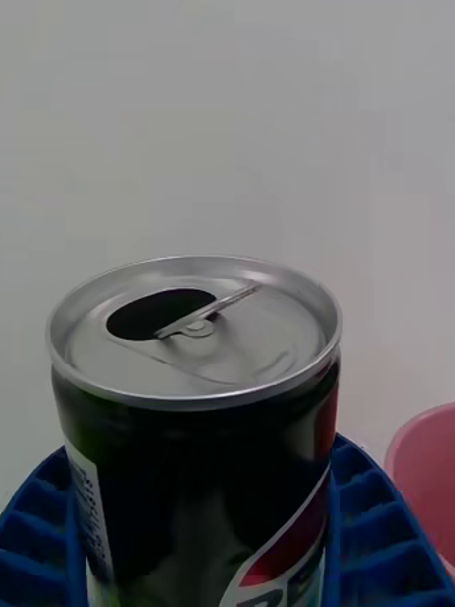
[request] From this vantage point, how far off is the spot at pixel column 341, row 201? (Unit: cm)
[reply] Looks like 35.3cm.
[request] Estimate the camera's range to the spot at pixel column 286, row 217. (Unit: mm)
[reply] That's 335mm.
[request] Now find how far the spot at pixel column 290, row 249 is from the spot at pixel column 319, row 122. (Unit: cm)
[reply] Roughly 8.3cm.
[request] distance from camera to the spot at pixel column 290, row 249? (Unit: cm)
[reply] I'd say 34.2cm.
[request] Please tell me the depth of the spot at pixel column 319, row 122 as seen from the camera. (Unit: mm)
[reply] It's 326mm away.
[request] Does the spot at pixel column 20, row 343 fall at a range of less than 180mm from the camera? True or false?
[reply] False
